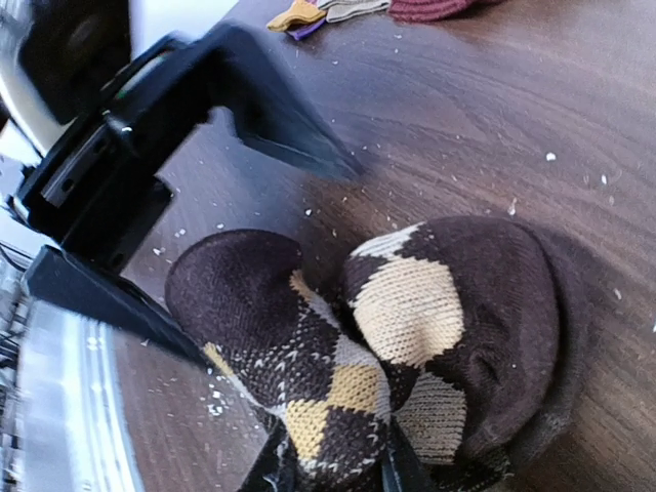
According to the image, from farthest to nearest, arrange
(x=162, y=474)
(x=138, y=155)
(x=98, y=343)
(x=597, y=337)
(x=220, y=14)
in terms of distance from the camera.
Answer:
(x=220, y=14)
(x=98, y=343)
(x=162, y=474)
(x=138, y=155)
(x=597, y=337)

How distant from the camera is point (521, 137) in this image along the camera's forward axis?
4.53 inches

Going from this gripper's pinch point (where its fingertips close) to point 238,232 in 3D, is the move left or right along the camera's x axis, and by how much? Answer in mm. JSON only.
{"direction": "left", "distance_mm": 32}

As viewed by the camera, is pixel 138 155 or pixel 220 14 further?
pixel 220 14

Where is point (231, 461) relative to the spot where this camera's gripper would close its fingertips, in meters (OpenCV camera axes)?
(-0.048, 0.044, 0.040)

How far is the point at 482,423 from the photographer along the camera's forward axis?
0.246 feet

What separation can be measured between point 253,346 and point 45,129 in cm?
12.6

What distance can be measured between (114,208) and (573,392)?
0.611 ft

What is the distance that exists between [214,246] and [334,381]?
5.4 cm

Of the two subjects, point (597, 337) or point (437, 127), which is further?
point (437, 127)

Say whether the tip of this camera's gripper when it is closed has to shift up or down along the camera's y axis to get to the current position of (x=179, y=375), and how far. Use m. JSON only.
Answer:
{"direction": "down", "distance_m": 0.021}

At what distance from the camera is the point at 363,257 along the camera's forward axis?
0.326 ft

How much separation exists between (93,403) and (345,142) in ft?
0.970

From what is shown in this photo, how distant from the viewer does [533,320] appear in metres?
0.076

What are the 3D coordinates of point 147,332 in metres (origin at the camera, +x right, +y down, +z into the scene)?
(-0.063, 0.030, 0.103)

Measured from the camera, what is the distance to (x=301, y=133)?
0.143m

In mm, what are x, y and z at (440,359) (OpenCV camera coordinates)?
(28, 30, 84)

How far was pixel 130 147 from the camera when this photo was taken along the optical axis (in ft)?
0.388

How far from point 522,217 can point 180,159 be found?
11.51 inches

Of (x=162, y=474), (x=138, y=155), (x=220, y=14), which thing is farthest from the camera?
(x=220, y=14)

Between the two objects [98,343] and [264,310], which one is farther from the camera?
[98,343]

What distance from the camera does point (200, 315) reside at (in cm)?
9.3

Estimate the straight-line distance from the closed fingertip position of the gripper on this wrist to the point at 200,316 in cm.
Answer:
5.2

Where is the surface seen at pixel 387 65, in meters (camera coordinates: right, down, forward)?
(0.031, -0.101, 0.179)

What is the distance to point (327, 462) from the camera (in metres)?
0.065

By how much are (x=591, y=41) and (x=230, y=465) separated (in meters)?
0.252

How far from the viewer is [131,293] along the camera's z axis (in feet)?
0.370
